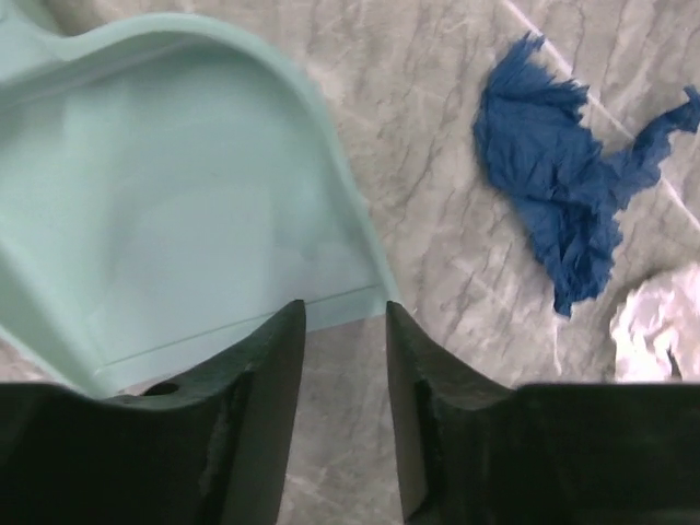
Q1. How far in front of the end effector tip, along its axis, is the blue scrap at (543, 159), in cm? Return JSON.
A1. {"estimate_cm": 3.5}

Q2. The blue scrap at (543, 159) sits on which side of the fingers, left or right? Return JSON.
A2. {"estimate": "right"}

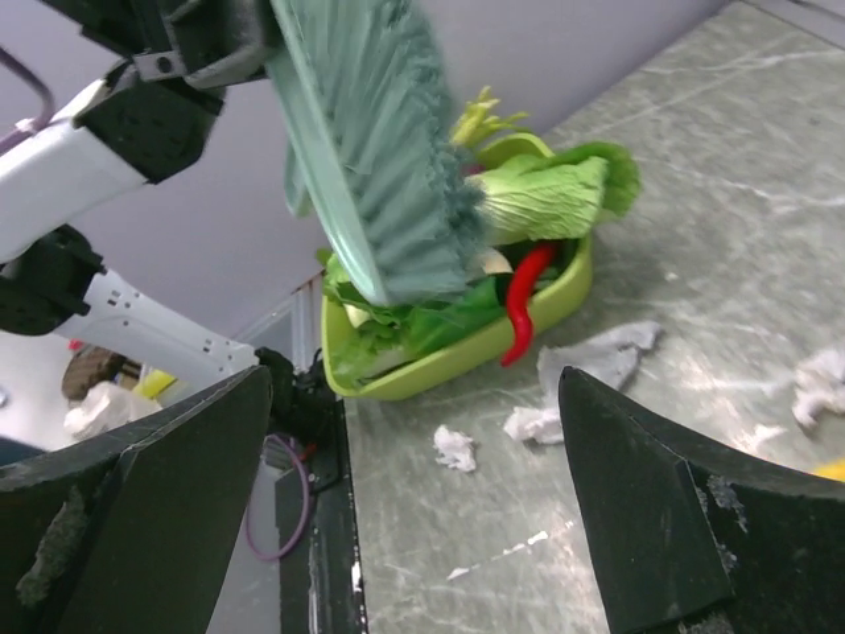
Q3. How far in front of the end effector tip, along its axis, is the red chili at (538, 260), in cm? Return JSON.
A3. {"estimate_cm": 30.1}

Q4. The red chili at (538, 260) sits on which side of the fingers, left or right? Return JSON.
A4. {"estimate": "right"}

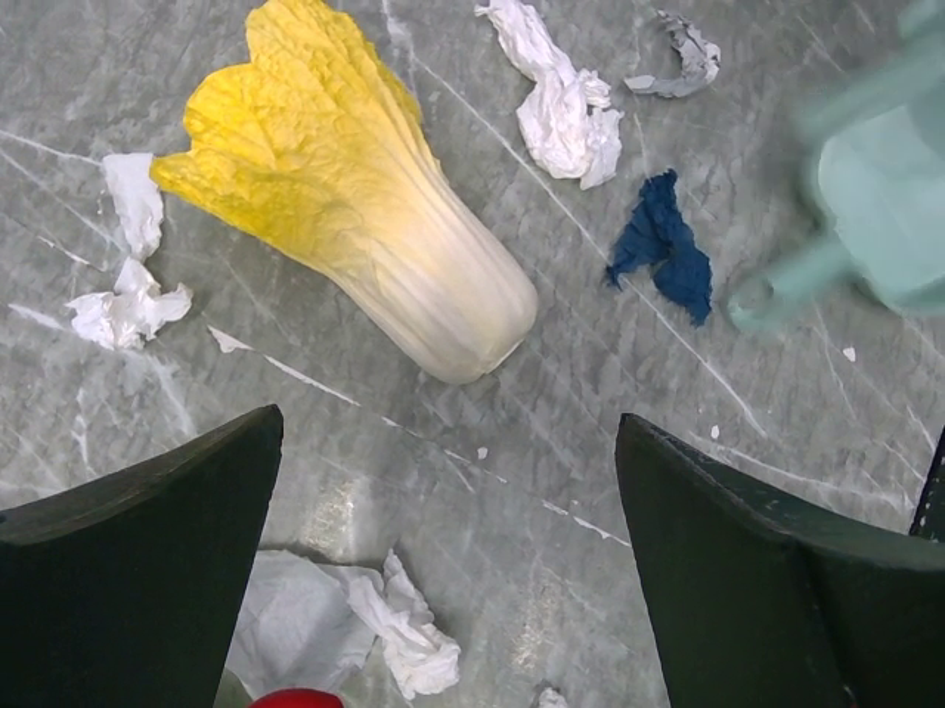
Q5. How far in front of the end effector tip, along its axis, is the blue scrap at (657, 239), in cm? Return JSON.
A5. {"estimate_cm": 20.5}

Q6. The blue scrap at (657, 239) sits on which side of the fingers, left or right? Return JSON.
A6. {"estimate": "right"}

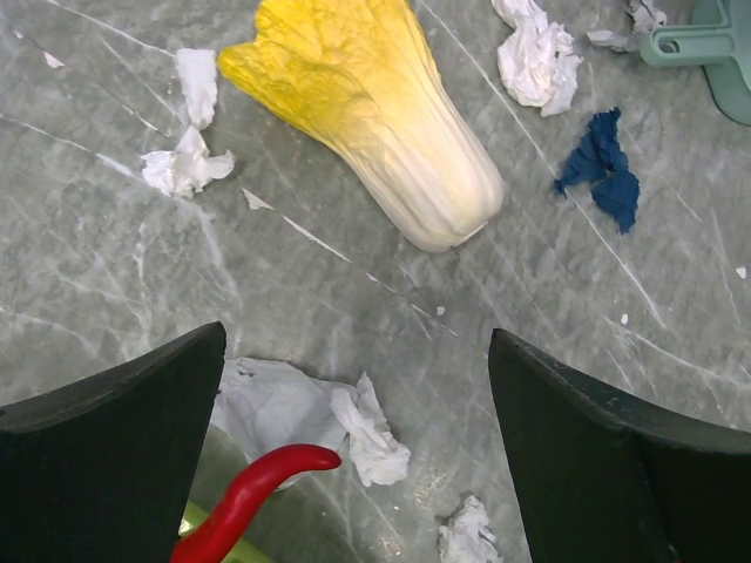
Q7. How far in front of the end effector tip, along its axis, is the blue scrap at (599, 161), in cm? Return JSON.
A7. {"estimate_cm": 22.3}

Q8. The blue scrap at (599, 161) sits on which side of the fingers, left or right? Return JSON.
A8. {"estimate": "right"}

